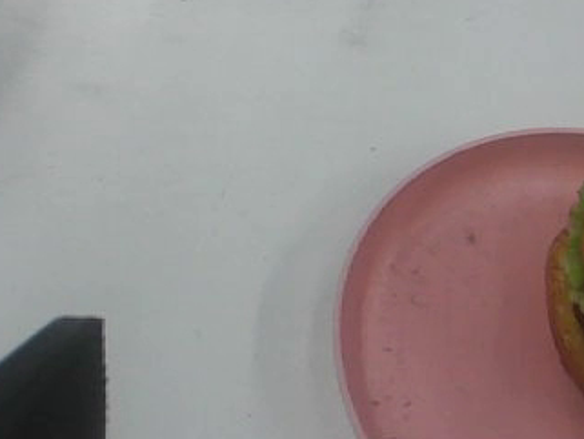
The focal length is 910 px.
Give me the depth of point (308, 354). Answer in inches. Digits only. 15.6
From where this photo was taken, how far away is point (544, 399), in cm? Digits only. 37.5
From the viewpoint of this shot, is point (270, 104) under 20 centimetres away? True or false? False
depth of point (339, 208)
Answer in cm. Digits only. 44.0
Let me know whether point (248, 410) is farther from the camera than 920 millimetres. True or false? False
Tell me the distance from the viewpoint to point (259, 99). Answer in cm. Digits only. 48.3
